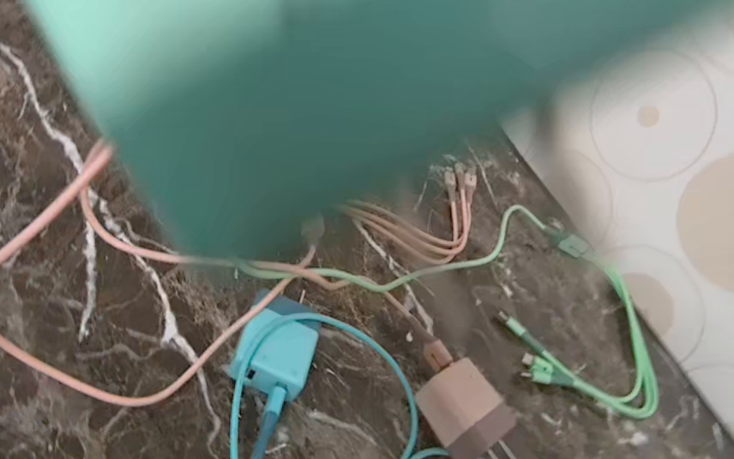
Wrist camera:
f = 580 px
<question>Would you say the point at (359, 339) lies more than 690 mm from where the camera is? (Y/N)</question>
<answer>N</answer>
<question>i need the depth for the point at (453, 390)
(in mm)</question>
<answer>approx. 348 mm</answer>
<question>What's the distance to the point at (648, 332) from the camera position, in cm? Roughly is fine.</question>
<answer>approx. 50 cm</answer>
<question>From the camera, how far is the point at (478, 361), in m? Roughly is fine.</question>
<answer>approx. 0.40 m</answer>
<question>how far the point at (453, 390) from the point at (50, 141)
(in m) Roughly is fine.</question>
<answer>approx. 0.29 m</answer>
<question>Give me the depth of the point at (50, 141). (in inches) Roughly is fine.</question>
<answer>approx. 14 in</answer>
